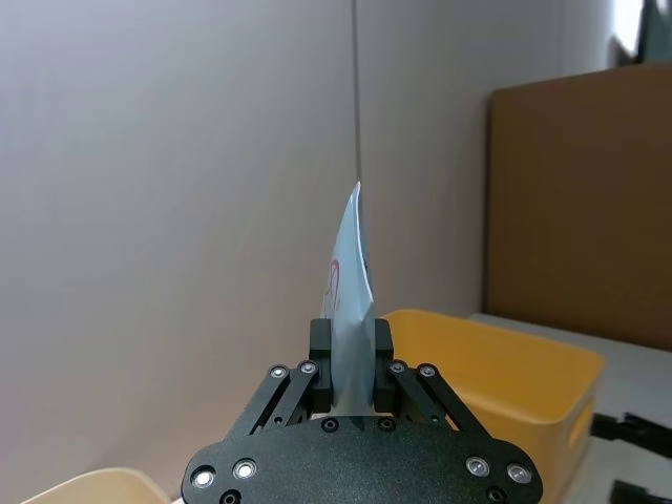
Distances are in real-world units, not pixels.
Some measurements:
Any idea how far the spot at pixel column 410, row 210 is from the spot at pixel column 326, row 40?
About 31.4 cm, straight-line.
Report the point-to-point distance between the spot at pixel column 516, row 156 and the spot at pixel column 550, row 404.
Estimated: 54.2 cm.
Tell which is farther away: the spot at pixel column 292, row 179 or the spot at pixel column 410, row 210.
It's the spot at pixel column 410, row 210.
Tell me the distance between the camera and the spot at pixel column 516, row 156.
Roughly 88.7 cm.
